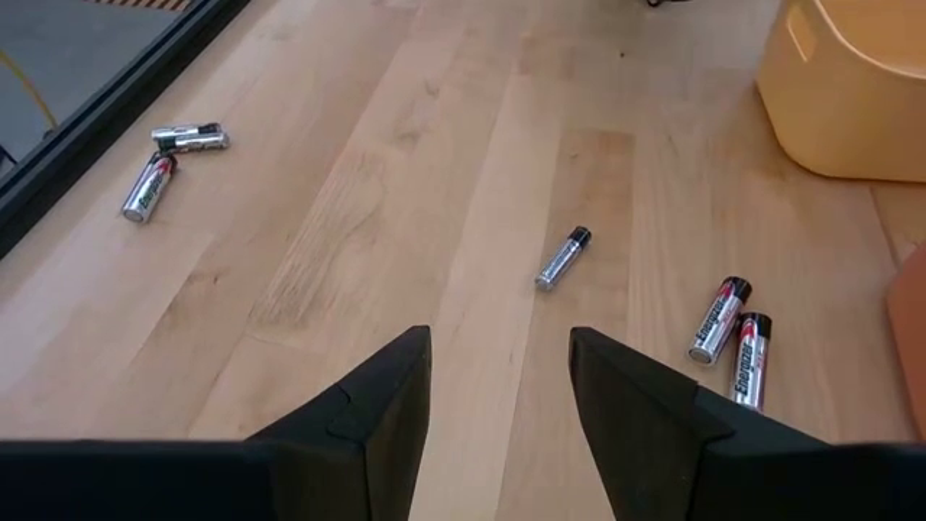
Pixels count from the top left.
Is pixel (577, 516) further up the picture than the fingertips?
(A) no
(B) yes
(A) no
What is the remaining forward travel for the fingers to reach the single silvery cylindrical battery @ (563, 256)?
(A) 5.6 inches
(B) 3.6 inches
(A) 5.6 inches
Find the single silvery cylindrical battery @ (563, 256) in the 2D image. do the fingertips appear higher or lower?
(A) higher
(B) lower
(B) lower
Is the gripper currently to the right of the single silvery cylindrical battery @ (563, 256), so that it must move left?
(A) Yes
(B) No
(B) No
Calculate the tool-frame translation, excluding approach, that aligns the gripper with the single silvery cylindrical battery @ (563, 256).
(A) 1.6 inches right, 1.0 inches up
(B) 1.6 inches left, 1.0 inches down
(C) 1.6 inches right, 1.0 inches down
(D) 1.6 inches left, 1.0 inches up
(C) 1.6 inches right, 1.0 inches down
